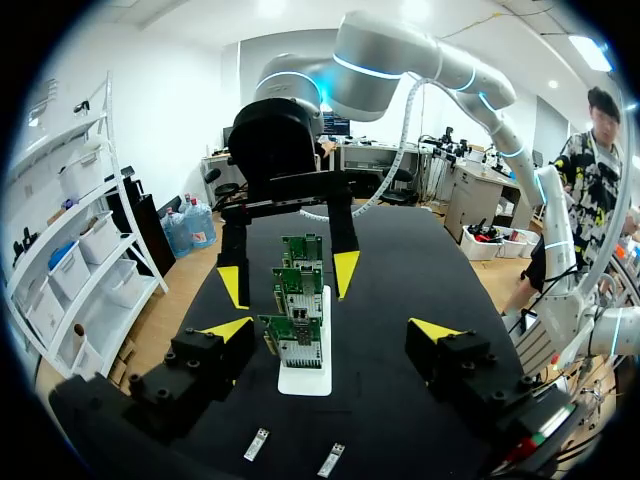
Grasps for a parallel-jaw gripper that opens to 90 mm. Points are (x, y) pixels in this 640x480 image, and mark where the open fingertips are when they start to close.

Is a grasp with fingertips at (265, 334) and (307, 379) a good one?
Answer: No

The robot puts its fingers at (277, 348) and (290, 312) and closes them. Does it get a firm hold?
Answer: Yes

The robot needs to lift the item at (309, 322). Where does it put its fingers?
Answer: [[257, 328], [327, 331]]

